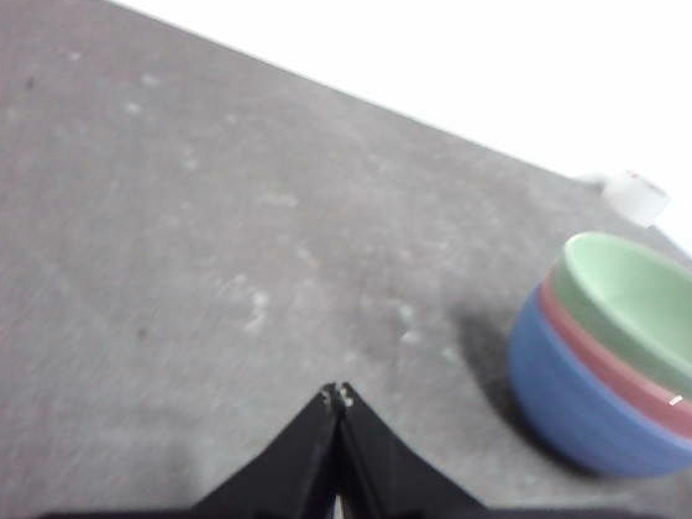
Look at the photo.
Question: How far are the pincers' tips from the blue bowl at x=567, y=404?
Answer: about 24.5 cm

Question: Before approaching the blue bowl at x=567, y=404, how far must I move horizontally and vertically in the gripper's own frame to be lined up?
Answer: right by 13.6 cm and down by 10.8 cm

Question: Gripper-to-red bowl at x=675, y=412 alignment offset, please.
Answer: right by 17.8 cm and down by 9.3 cm

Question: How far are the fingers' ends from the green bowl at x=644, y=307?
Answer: about 35.8 cm

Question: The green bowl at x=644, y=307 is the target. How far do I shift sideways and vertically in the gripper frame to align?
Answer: right by 22.4 cm and down by 8.5 cm

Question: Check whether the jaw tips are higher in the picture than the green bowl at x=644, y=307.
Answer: no

